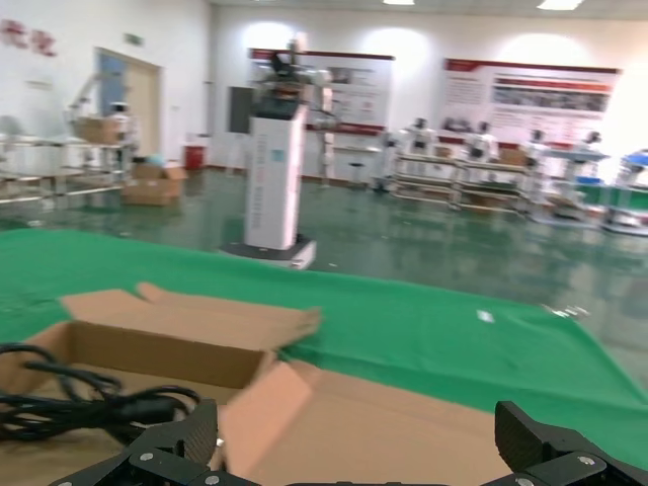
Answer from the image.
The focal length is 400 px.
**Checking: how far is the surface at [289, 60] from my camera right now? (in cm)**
It's 250.0 cm away.

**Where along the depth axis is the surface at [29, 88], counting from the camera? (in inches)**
I'd say 171.3 in.

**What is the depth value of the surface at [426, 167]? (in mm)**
Approximately 5954 mm.

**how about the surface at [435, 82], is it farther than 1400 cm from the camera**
no

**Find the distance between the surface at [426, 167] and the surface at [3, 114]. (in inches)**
They're about 206.7 in apart.

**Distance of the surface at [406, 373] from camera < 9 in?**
no

